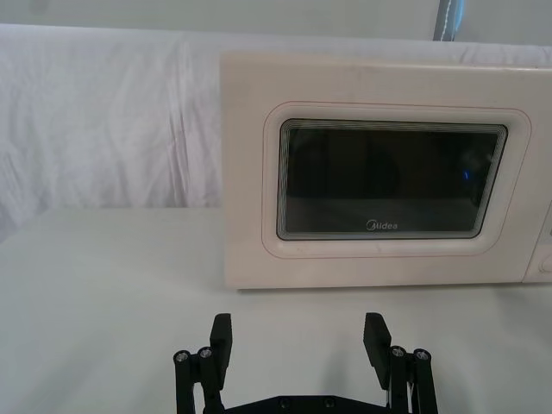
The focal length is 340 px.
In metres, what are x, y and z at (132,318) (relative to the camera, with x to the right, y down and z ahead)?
(-0.154, 0.117, 0.358)

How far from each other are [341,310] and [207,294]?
0.154 m

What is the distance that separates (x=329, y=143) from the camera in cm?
32.3

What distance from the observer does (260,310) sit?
1.220ft

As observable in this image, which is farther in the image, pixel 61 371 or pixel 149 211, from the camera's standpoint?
pixel 149 211

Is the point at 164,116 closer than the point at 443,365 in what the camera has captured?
No

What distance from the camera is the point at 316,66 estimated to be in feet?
0.950

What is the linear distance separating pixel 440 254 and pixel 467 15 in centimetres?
78.5

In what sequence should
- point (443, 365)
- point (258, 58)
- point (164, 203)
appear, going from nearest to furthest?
point (258, 58) → point (443, 365) → point (164, 203)

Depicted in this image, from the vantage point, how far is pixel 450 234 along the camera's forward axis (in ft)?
1.256

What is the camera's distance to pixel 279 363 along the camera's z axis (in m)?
0.306

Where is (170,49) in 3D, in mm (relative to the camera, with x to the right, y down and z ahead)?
(-190, -278, 597)

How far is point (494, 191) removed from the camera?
0.362 meters

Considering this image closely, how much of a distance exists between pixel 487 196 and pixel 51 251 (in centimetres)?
56.0

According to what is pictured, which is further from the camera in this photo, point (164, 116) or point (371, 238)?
point (164, 116)

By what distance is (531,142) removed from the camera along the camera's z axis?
339 mm

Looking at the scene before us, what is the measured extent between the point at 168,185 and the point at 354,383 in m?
0.520

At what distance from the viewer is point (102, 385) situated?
0.928ft

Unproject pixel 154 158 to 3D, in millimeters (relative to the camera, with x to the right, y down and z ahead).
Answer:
(-238, -96, 658)

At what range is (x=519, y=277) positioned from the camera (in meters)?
0.408

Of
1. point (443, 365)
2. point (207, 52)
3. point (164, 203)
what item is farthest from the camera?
point (164, 203)

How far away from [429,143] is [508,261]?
0.610 ft

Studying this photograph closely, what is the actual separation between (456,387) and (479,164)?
0.707 feet
